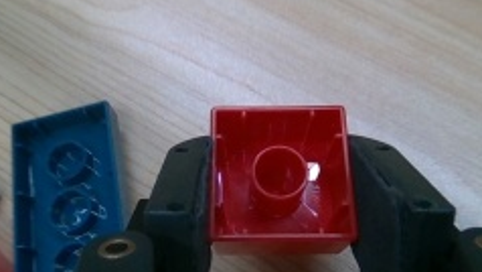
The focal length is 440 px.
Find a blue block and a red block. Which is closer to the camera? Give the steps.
Blue block: pixel (63, 195), depth ≈ 12.9 cm
Red block: pixel (280, 177), depth ≈ 10.3 cm
Compare the depths: 10.3 < 12.9
Answer: red block
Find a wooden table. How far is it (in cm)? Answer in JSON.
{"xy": [468, 27], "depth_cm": 15.2}
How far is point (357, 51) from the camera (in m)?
0.153
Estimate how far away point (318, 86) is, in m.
0.149
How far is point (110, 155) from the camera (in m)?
0.137
